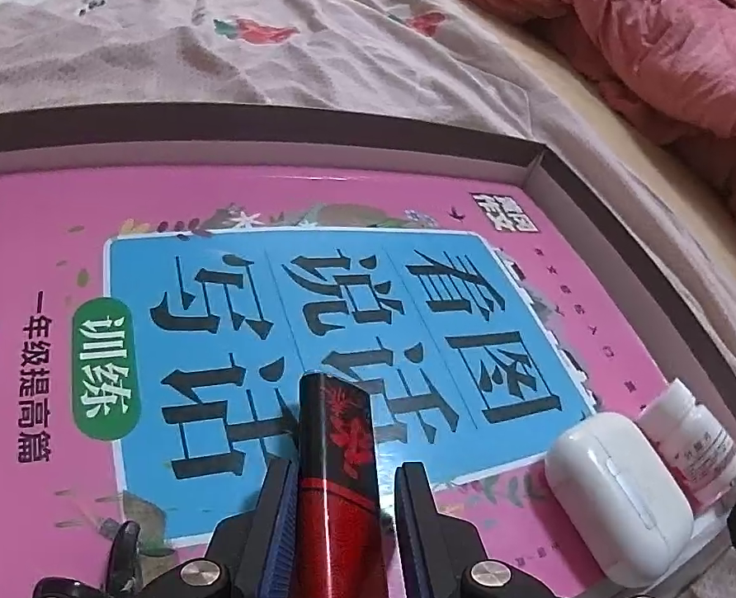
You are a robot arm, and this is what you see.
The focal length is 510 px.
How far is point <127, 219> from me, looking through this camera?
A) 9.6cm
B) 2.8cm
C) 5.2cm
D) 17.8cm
D) 17.8cm

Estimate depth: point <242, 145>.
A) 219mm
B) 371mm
A) 219mm

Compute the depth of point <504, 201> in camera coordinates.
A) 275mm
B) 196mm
A) 275mm

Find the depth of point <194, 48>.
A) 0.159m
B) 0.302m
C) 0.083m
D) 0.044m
B) 0.302m

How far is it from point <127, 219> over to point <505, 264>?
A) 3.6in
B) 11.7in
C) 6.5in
C) 6.5in

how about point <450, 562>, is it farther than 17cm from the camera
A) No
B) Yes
A) No

